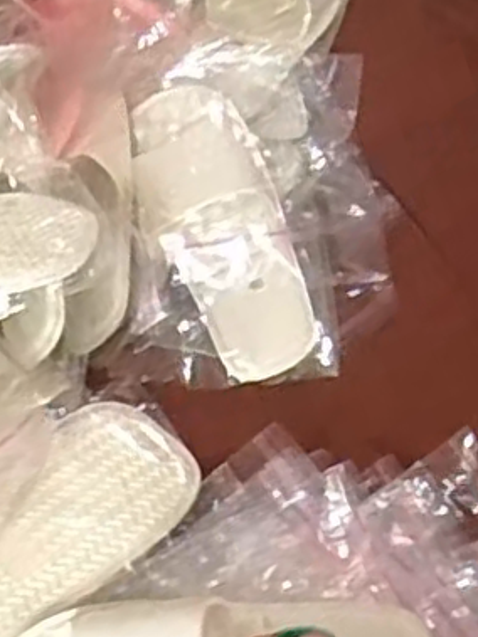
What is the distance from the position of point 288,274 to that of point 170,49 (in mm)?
223

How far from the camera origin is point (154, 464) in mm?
625

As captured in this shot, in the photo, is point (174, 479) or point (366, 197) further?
point (366, 197)

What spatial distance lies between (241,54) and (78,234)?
0.248 m

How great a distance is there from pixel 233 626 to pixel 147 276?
0.873 ft

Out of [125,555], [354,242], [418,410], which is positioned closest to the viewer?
[125,555]

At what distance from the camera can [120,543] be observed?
57.5 centimetres

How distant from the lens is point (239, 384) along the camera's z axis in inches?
27.33

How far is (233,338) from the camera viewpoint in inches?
28.04

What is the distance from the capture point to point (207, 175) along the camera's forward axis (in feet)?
2.365

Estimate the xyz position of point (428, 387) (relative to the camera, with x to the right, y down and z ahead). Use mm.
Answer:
(132, 49, 684)

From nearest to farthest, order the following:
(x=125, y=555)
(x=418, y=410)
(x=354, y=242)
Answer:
(x=125, y=555) → (x=418, y=410) → (x=354, y=242)

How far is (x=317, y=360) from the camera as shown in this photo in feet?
2.260

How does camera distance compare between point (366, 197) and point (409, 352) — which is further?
point (366, 197)

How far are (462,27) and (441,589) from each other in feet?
1.817

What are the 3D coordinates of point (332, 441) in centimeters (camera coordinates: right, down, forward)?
(6.5, 8.6, 68.2)

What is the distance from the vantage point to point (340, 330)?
2.328 ft

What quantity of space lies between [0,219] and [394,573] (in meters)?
0.319

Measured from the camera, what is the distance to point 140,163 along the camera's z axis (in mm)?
736

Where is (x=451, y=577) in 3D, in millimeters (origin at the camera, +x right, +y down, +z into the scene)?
(127, 154, 573)

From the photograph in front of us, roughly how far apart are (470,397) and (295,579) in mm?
200

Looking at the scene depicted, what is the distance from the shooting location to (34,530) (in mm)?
579

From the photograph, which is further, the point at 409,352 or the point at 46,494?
the point at 409,352
